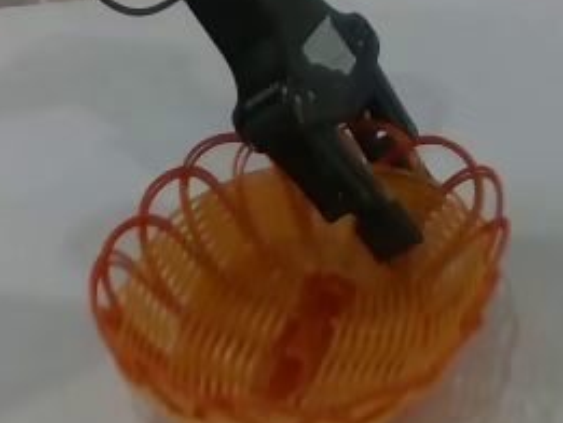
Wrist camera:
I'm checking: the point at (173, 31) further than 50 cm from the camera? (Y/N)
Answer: Y
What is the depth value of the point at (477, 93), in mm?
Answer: 632 mm
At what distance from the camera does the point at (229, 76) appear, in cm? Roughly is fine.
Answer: 65 cm
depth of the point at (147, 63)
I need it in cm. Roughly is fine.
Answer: 67 cm
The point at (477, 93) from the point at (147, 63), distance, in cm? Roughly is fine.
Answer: 17 cm
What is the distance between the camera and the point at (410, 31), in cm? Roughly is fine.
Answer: 70 cm
